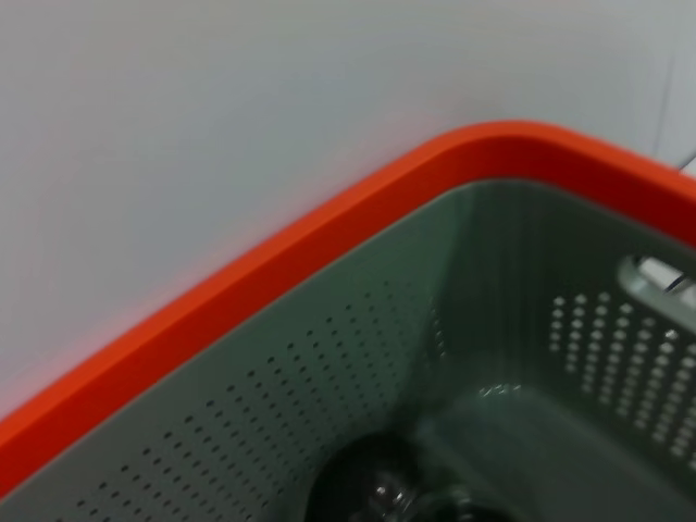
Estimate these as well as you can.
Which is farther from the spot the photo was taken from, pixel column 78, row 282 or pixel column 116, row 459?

Pixel column 116, row 459.

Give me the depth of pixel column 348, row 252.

About 0.264m.

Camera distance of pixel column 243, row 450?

About 0.300m.

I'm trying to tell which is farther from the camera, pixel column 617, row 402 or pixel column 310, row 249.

Pixel column 617, row 402.

